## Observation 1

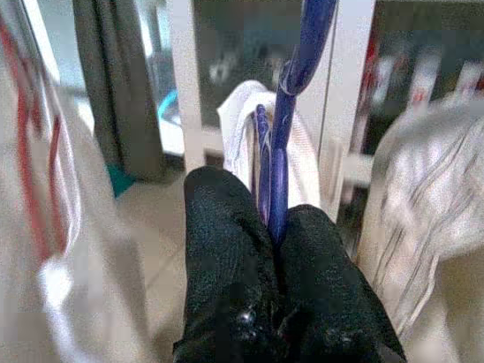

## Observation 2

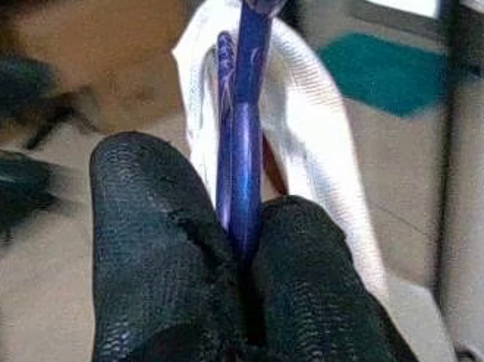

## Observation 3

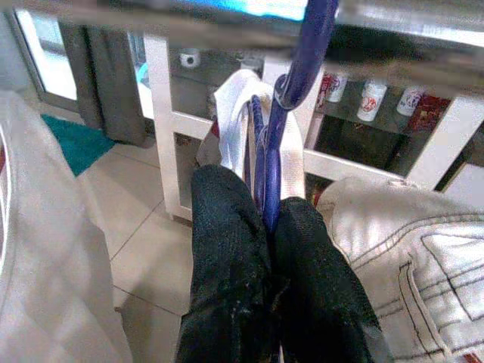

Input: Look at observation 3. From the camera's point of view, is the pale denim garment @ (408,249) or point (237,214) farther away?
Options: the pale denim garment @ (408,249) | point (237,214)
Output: the pale denim garment @ (408,249)
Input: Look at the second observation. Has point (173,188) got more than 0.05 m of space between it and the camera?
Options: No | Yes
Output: Yes
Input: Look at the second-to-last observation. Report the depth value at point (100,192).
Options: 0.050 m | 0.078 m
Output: 0.078 m
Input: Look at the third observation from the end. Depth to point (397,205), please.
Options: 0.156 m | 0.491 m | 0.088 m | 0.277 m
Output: 0.277 m
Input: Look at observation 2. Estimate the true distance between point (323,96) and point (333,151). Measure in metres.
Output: 0.012 m.
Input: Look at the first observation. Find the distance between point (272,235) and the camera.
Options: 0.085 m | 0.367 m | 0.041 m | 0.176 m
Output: 0.085 m
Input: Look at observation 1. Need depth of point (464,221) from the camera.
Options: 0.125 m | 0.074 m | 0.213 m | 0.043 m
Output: 0.213 m
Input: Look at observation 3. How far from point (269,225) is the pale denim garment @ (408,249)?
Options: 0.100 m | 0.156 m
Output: 0.156 m
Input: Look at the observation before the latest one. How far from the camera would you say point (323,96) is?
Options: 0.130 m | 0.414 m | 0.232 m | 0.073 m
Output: 0.130 m
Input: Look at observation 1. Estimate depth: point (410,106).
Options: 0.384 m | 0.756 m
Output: 0.756 m
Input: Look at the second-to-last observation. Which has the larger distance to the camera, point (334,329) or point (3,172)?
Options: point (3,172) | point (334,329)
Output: point (3,172)
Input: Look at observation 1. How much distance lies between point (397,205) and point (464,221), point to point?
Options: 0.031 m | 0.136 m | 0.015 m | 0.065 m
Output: 0.065 m
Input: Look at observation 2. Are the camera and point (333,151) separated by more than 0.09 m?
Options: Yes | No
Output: Yes
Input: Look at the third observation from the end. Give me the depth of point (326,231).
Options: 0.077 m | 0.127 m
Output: 0.077 m
